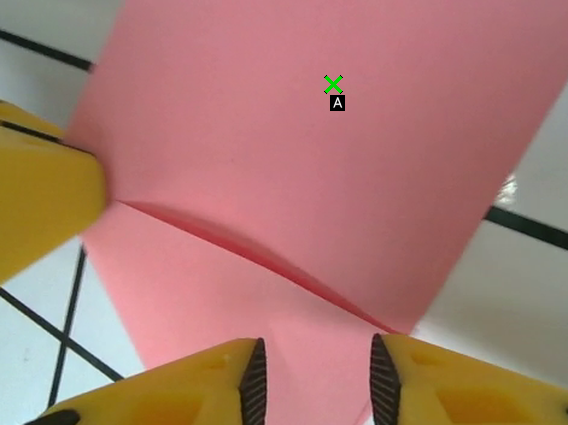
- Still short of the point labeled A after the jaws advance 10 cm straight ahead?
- no
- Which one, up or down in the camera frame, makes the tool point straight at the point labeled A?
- up
